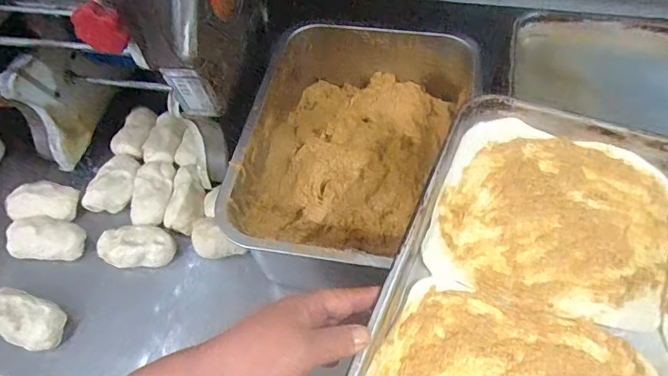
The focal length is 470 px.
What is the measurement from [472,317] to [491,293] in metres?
0.03

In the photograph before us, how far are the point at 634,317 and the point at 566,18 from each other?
0.38m

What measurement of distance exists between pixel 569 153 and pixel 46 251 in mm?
620

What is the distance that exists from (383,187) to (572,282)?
0.23 metres

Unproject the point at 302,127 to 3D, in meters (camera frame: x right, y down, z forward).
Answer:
(-0.043, -0.082, 0.640)

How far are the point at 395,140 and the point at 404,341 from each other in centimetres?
30.2

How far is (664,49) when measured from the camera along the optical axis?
0.55 m

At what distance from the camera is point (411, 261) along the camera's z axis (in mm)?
381

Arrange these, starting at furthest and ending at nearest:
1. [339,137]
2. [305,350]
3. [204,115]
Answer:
1. [339,137]
2. [204,115]
3. [305,350]

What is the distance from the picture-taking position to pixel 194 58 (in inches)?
17.79

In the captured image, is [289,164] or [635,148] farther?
[289,164]

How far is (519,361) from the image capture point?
0.34 meters

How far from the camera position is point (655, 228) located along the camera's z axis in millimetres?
393

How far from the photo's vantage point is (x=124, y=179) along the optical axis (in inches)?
25.82

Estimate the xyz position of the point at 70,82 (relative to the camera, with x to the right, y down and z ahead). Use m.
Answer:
(-0.369, -0.148, 0.655)

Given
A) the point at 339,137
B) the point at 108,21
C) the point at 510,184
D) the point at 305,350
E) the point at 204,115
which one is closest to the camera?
the point at 305,350

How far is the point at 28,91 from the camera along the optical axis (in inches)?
23.69

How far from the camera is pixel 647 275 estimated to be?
370mm

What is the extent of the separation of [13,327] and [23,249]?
4.46 inches

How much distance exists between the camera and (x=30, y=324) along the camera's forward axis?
0.54 metres

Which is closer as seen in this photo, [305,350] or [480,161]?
[305,350]

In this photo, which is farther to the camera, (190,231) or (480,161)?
(190,231)

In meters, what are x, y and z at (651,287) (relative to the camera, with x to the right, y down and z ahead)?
(0.247, 0.077, 0.364)
